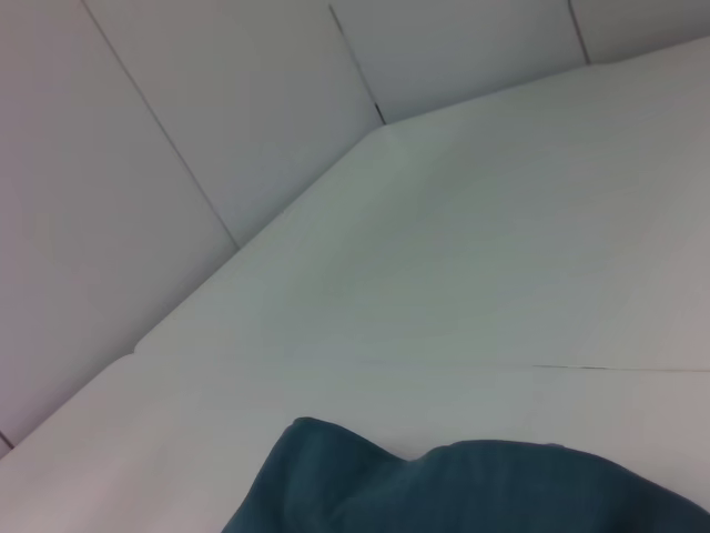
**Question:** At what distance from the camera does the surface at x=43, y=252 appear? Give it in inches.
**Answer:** around 31.0 in

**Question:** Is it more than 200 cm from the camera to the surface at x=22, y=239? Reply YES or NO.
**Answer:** NO

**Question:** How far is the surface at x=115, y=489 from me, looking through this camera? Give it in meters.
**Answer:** around 0.563 m

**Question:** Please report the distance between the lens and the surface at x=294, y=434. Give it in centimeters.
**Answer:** around 44.2 cm

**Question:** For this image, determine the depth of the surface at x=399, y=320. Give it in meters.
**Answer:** around 0.575 m

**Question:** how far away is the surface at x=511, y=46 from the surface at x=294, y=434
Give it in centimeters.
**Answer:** around 71.0 cm

